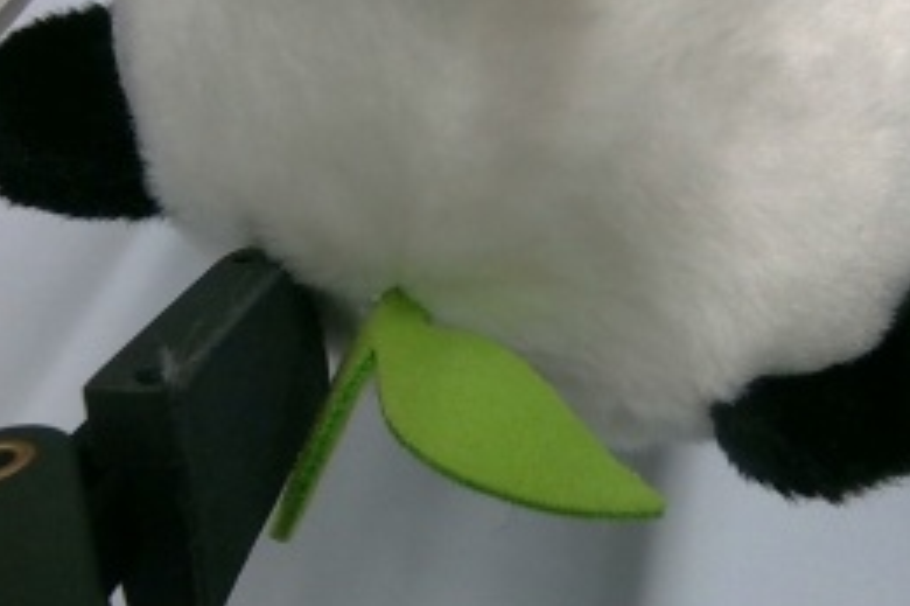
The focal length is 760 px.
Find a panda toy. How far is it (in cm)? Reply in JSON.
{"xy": [565, 61], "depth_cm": 6.4}
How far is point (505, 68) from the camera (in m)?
0.065
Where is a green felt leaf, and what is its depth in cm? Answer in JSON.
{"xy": [477, 415], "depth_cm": 7.0}
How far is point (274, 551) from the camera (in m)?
0.176
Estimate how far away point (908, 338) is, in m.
0.085
